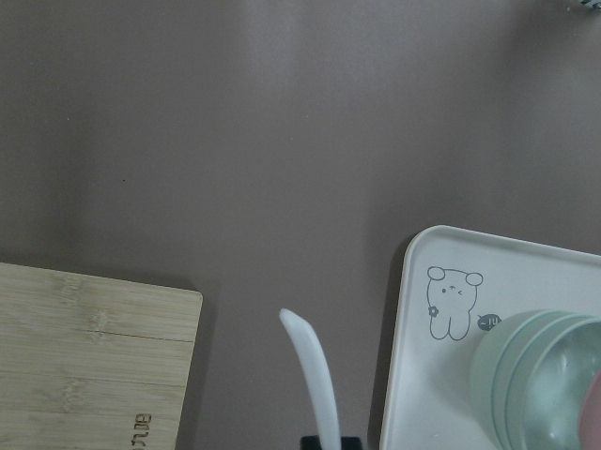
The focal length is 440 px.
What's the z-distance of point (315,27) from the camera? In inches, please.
13.7 in
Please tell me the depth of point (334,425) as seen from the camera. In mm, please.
154 mm
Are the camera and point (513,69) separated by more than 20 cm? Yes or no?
yes
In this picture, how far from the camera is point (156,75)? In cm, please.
30.9 cm
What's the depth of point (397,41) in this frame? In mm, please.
374 mm
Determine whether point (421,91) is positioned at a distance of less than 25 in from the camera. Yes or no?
yes
